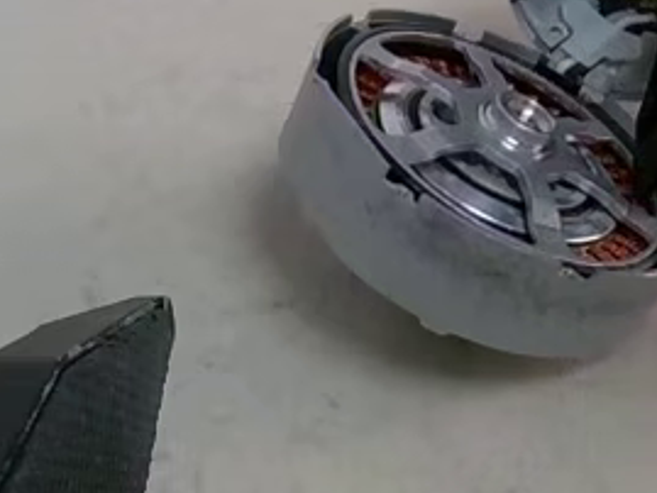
### Find out if the motor housing at column 428, row 240 is farther than 130 millimetres from the camera
(yes/no)
yes

### Pixel column 558, row 69 is less than 100 millimetres from camera, true? (yes/no)
no

### Of the two, pixel column 86, row 250 and pixel column 506, row 218, which is closest to the camera?
Pixel column 506, row 218 is nearer.

### Estimate how far from the lens pixel column 172, row 93 is. I need it in millimeters.
Close to 275 millimetres.

### What's the spatial distance between the motor housing at column 428, row 240 and pixel column 245, row 442, in millimeters?
Estimated: 57 millimetres.

### Depth of pixel column 384, row 345 from the viewer, in millimeters?
The camera is 220 millimetres from pixel column 384, row 345.

### What's the camera's distance to pixel column 611, row 318, in millimeters?
About 204 millimetres.

